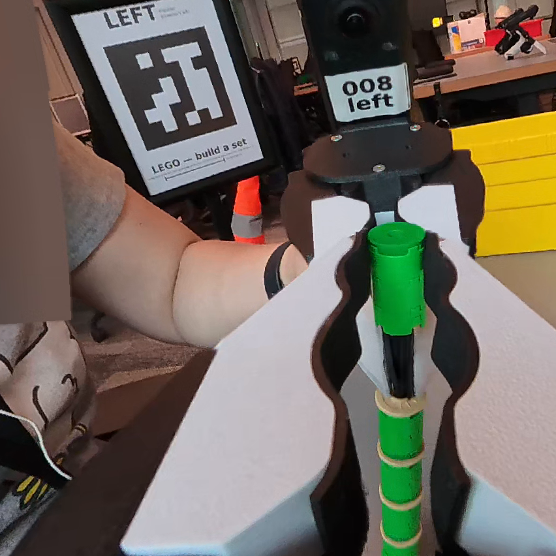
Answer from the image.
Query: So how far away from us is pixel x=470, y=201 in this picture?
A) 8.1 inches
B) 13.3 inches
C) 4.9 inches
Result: A
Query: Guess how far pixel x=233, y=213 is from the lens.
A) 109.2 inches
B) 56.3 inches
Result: B
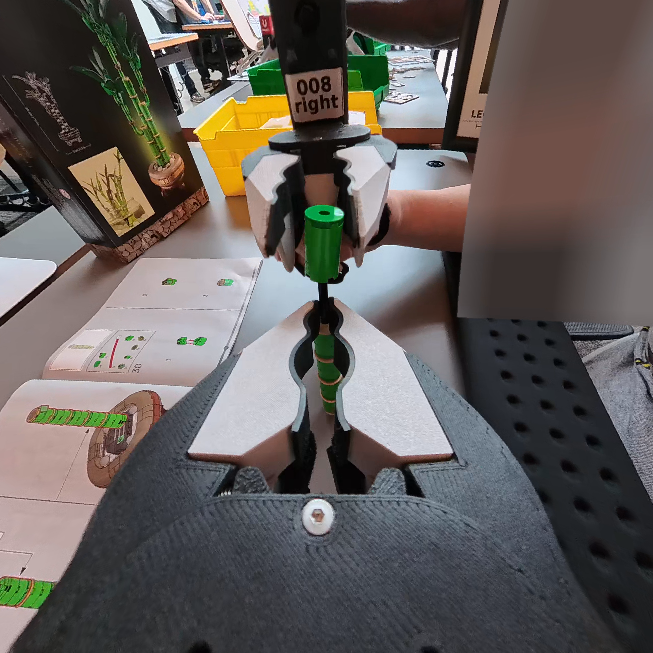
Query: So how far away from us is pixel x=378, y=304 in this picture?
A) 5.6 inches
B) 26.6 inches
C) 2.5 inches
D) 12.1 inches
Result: D
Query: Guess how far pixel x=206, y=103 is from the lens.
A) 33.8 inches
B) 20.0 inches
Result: A
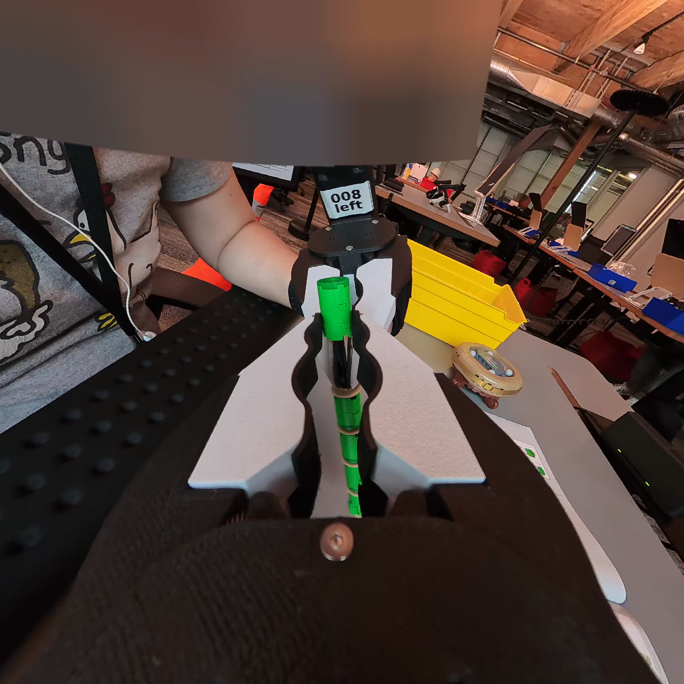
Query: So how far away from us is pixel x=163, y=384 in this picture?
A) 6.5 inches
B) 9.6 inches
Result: B
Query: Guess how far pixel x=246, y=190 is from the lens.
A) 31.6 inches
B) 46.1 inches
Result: A
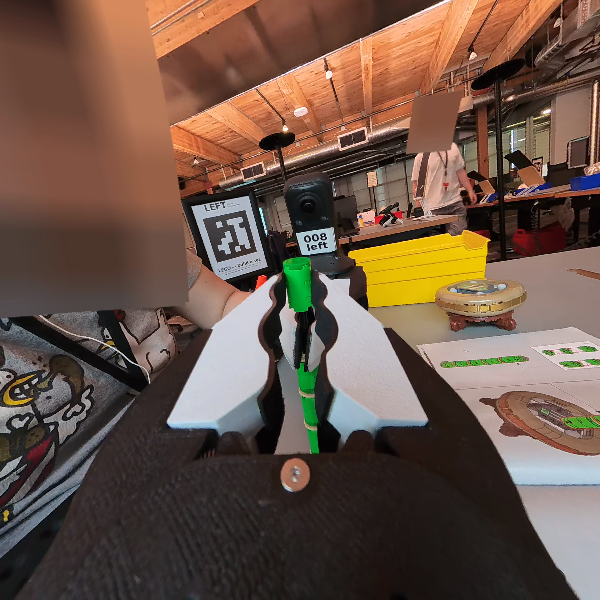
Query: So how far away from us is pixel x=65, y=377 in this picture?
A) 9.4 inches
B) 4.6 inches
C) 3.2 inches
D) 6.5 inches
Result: A
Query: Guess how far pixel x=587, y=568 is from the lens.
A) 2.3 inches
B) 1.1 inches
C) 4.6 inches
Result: C
